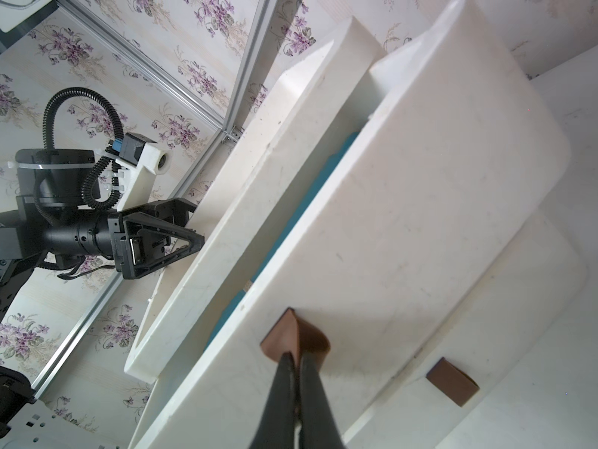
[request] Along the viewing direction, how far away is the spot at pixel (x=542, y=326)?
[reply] 0.197 m.
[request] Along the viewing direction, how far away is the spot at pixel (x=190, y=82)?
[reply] 0.816 m.
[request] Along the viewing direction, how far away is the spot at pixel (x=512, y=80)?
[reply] 0.095 m.
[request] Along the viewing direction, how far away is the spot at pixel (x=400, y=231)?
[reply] 0.101 m.
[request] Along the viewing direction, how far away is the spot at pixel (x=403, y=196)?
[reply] 0.097 m.
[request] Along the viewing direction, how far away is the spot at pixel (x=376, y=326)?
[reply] 0.115 m.
